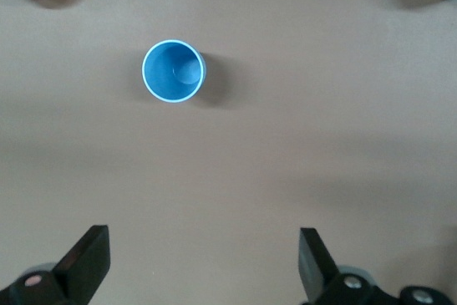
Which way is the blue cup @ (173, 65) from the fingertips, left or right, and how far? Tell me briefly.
Maybe 7.2 cm to the left.
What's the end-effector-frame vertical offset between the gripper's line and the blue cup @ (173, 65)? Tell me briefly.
Around 10.0 cm up, I think.
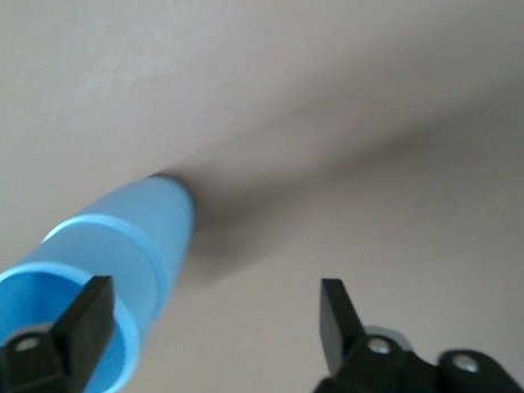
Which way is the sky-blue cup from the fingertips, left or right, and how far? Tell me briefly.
Maybe 5.3 cm to the left.
